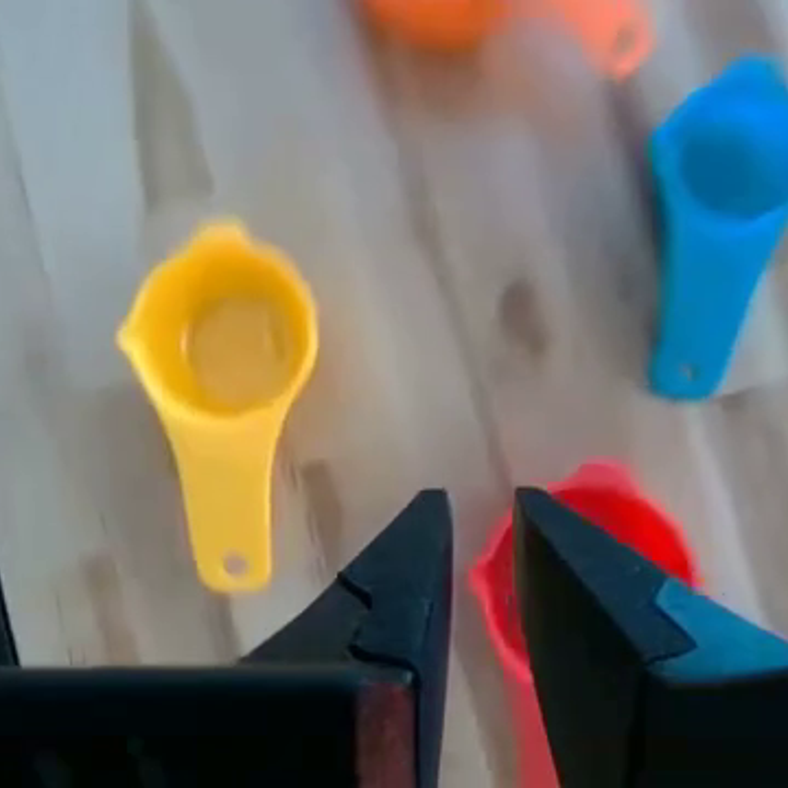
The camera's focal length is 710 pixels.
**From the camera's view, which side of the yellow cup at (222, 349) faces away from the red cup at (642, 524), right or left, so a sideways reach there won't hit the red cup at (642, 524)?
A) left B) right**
A

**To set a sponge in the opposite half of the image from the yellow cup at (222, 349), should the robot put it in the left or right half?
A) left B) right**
B

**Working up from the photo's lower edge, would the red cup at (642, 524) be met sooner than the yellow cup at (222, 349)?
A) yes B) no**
A

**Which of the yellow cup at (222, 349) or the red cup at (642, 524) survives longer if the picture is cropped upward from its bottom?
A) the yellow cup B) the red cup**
A

